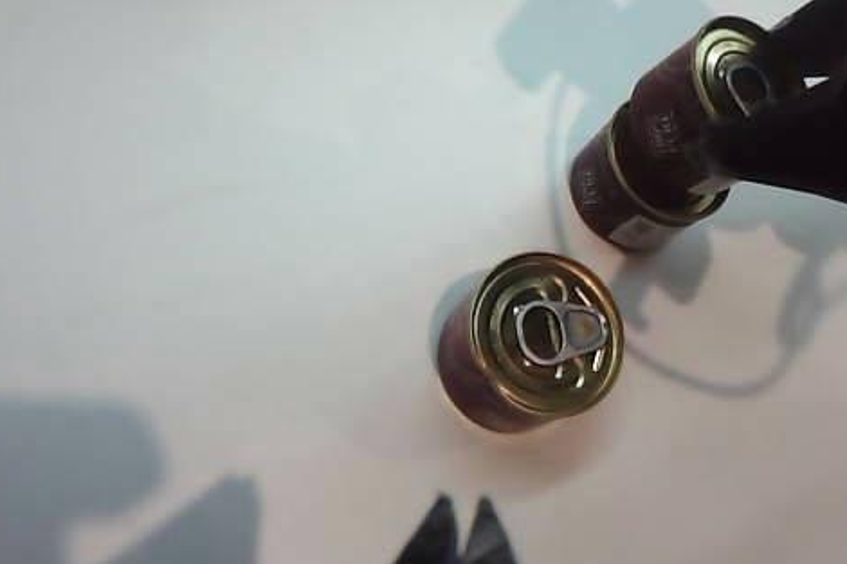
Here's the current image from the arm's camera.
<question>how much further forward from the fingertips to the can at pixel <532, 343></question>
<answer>5.4 in</answer>
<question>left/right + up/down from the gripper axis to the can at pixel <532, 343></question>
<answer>0.2 in right; 3.3 in down</answer>
